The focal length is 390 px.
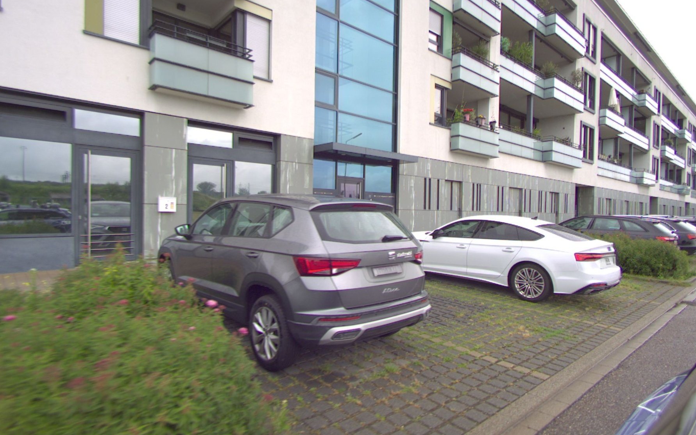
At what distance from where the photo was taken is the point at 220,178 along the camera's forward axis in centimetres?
989

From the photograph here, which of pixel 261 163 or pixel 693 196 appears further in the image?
pixel 693 196

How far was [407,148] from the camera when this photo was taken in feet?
47.7

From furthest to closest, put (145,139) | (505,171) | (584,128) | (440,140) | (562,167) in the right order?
(584,128) → (562,167) → (505,171) → (440,140) → (145,139)

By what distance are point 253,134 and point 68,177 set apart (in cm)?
437

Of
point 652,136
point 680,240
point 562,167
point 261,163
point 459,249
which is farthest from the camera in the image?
point 652,136

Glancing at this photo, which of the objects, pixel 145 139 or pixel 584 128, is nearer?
pixel 145 139

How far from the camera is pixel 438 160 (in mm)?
15781

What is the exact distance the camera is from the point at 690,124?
2174 inches

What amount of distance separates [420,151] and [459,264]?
808cm

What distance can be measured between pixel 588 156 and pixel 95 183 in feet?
97.9

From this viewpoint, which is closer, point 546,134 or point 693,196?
point 546,134

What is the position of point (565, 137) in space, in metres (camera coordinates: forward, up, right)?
(26.46, 5.19, 14.61)

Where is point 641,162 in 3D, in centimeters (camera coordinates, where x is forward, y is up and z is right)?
(4130, 559, 3061)

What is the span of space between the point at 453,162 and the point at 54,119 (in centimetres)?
1372

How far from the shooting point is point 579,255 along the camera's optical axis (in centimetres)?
622

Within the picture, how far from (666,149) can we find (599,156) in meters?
22.0

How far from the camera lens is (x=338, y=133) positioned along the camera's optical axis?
12501 millimetres

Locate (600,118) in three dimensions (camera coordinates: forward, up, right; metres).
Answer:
(29.18, 7.06, 18.71)

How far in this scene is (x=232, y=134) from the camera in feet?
33.2

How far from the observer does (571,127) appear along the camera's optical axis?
26208 mm

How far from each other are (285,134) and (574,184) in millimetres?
22466

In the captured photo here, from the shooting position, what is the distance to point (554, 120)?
88.6 feet
